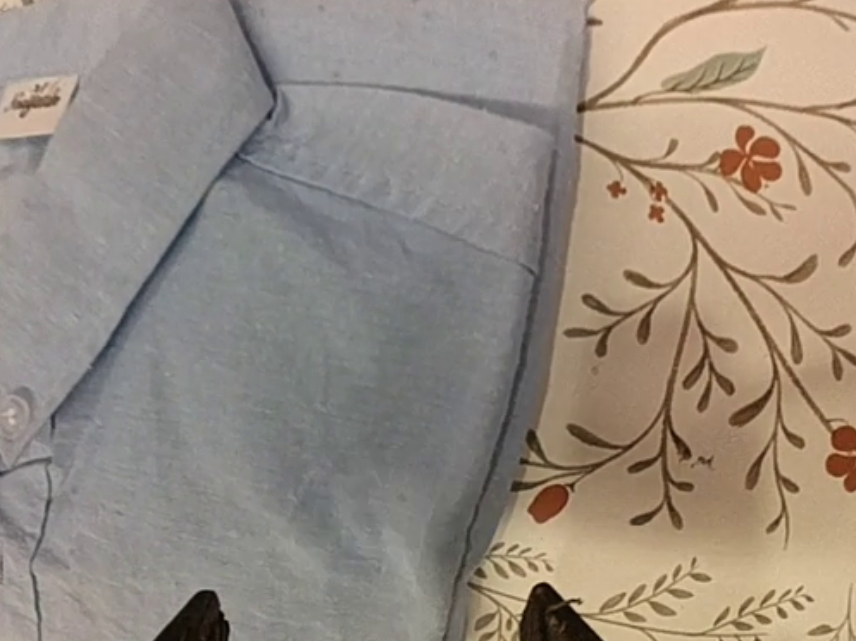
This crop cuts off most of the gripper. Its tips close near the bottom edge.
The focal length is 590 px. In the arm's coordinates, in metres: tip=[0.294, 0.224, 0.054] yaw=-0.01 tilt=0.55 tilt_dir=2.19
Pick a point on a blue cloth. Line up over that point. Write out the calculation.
Blue cloth: pixel (226, 319)
Going straight down, the gripper lands at: (419, 551)
Gap right in the picture ≈ -0.042 m
Gap up in the picture ≈ 0.052 m
Picture right, in the arm's axes = (cos(yaw), sin(yaw)) = (cos(-0.01), sin(-0.01)) = (1.000, -0.010)
Picture up, in the arm's axes = (-sin(yaw), cos(yaw)) = (0.010, 1.000)
Move = gap right × picture right + gap up × picture up = -0.042 × (1.000, -0.010) + 0.052 × (0.010, 1.000) = (-0.041, 0.052) m
New position = tip + move = (0.294, 0.224) + (-0.041, 0.052) = (0.253, 0.276) m
Distance to move = √((-0.041)² + 0.052²) = 0.066 m
Lined up before the move (within 0.02 m)? 0.066 ≥ 0.02, so no
